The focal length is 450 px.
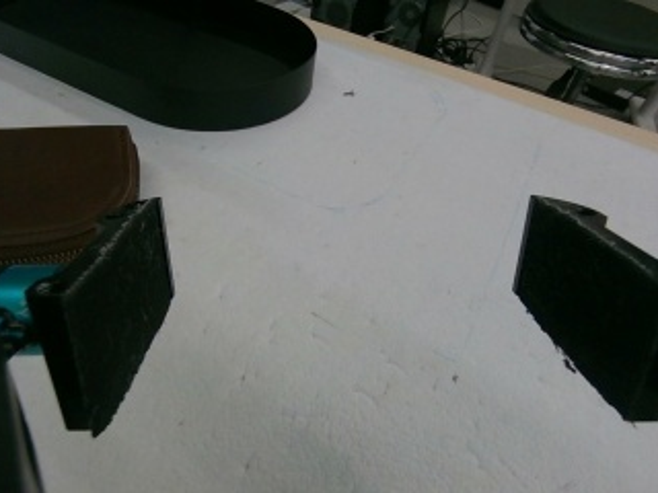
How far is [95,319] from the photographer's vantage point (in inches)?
2.82

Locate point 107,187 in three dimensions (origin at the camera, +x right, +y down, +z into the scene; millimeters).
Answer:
(-100, -27, 197)

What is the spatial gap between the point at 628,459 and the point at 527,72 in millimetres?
2083

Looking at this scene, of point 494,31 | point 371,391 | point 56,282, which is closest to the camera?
point 56,282

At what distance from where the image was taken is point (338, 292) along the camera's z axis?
20.9cm

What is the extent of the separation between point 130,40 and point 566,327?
1.291ft

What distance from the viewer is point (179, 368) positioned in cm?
17.3

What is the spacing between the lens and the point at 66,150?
0.210m

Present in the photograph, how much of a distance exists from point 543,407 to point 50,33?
0.432 meters

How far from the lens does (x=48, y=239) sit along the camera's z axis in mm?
178

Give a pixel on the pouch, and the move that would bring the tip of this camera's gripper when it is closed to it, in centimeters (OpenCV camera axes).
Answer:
(7, 190), offset (-14.4, -3.1, 7.5)

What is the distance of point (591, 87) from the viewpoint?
1.848 meters

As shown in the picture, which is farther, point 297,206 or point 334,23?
point 334,23

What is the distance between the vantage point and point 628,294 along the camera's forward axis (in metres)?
0.077

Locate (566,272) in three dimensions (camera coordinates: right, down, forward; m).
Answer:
(0.048, 0.005, 0.092)

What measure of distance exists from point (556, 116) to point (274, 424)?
0.319 metres

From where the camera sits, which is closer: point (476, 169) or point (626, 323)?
point (626, 323)

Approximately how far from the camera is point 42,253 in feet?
0.593
